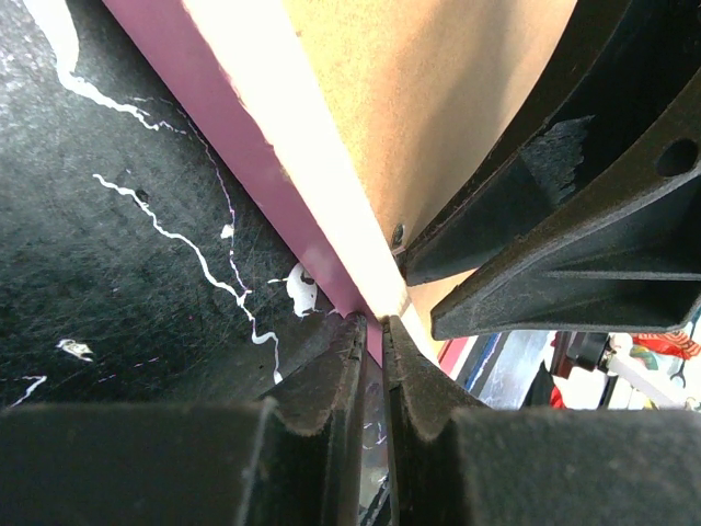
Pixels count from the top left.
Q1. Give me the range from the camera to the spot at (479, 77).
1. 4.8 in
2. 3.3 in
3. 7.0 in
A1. 3

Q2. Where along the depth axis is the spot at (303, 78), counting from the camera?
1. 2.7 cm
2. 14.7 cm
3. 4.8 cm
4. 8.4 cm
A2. 4

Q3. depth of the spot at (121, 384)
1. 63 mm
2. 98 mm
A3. 2

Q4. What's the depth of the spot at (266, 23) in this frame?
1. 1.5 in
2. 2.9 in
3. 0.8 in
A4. 2

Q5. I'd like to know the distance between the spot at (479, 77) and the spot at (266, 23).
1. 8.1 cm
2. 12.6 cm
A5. 2

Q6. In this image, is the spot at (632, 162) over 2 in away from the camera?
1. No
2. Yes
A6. 2

